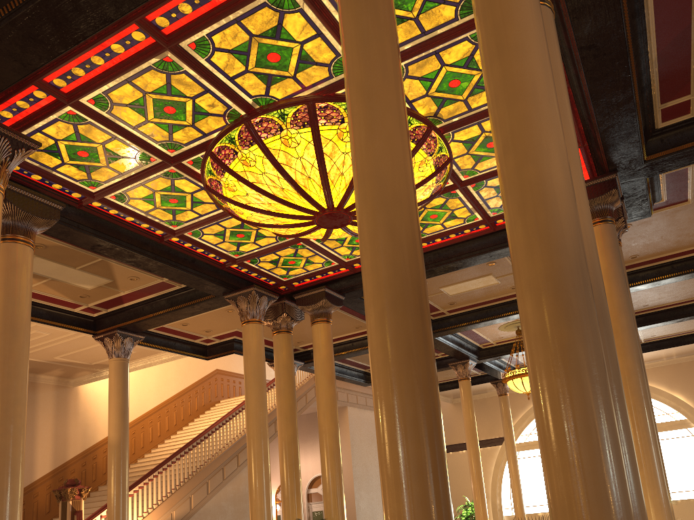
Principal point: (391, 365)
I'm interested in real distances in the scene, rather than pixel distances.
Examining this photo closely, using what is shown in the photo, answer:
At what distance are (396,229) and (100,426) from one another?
1564cm

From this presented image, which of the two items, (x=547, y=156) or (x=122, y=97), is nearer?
(x=547, y=156)

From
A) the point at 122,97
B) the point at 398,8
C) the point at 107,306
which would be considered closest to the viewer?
the point at 398,8

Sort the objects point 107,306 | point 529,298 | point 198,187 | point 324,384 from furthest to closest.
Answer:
point 107,306, point 324,384, point 198,187, point 529,298

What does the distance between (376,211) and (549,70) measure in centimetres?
111

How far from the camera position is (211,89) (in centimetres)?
554

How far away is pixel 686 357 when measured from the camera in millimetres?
22280

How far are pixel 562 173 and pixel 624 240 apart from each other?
8224 millimetres

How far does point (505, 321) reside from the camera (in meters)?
13.3

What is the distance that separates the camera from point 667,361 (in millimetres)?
22558

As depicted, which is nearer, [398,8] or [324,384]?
[398,8]

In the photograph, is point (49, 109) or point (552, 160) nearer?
point (552, 160)

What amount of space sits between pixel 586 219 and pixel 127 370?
9.78 m

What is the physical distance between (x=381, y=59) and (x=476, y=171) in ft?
14.2

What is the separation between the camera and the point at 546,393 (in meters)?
2.62

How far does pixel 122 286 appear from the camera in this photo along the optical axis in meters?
9.81

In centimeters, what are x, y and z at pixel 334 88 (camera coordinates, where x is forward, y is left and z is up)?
(566, 60, 266)

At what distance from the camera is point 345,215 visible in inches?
273

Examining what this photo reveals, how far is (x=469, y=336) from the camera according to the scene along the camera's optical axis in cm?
1544

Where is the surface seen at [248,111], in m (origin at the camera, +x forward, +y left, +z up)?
(5.82, 1.47, 2.51)

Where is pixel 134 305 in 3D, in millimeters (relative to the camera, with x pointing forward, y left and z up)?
(10613, 4678, 1079)

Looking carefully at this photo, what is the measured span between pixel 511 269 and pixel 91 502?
11.6 m

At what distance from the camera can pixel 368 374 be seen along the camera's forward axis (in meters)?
18.4
